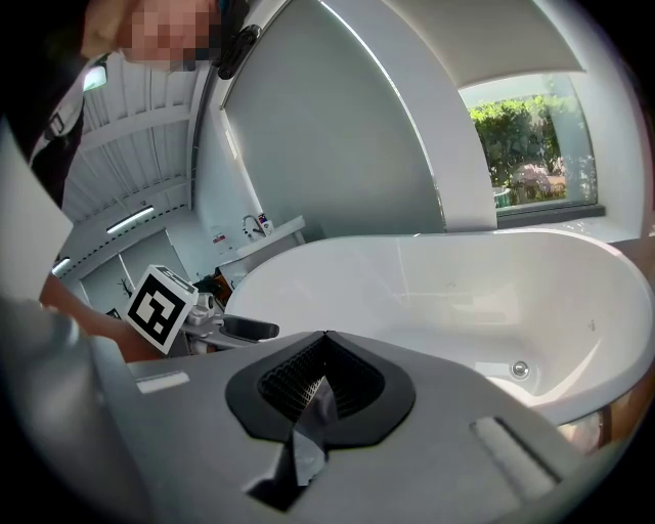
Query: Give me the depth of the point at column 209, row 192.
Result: It's 210.6 cm away.
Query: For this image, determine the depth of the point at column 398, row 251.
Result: Roughly 64.4 cm.
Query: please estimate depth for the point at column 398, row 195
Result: Estimated at 73.1 cm.
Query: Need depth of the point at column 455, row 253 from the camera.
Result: I'd estimate 48.5 cm.
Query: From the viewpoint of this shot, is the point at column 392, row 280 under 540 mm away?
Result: nope
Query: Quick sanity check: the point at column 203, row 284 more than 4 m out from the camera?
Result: nope
